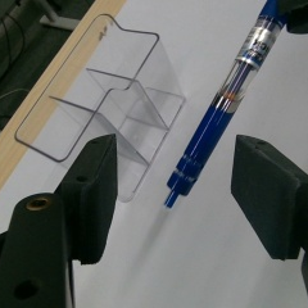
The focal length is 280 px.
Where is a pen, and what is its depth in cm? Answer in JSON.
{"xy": [218, 109], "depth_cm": 12.5}
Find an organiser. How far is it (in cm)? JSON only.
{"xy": [109, 102], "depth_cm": 20.0}
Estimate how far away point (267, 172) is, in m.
0.09
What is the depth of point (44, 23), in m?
1.73
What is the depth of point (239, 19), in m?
0.32
